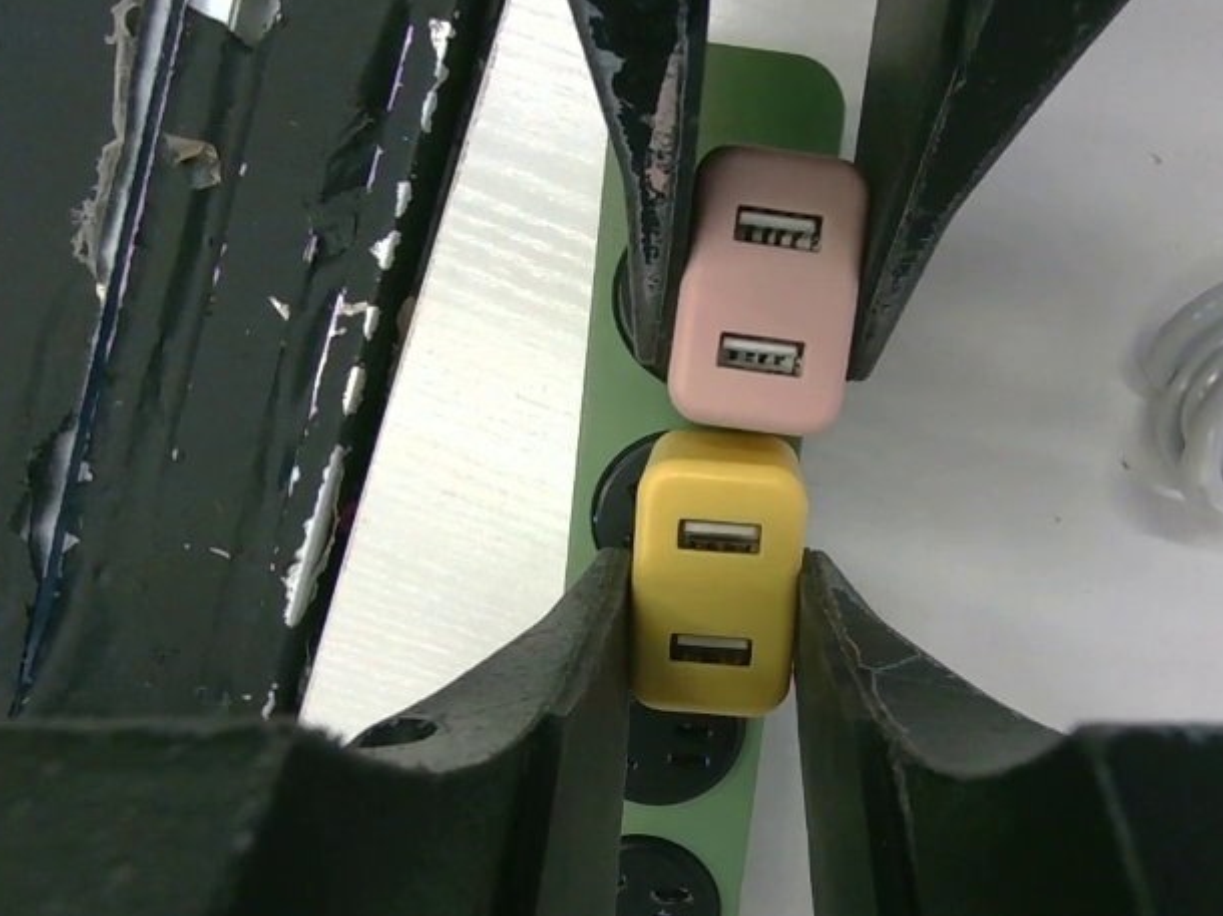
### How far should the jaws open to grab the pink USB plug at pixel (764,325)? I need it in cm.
About 2.5 cm, judging by the image.

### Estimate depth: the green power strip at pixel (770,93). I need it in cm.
Roughly 16.3 cm.

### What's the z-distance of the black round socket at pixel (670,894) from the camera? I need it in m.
Close to 0.191 m.

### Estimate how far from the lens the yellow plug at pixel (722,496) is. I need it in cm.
About 12.7 cm from the camera.

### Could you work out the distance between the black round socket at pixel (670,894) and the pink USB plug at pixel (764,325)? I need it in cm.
approx 13.4 cm

